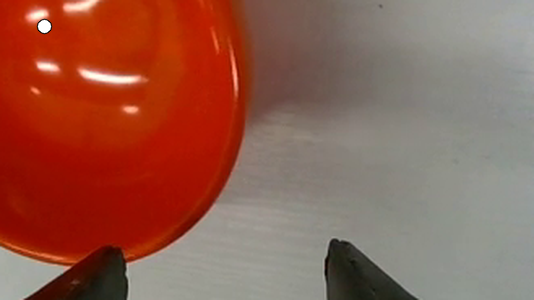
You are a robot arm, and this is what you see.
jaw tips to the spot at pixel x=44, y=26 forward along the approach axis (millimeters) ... 77
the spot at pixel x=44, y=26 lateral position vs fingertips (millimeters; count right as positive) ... -56
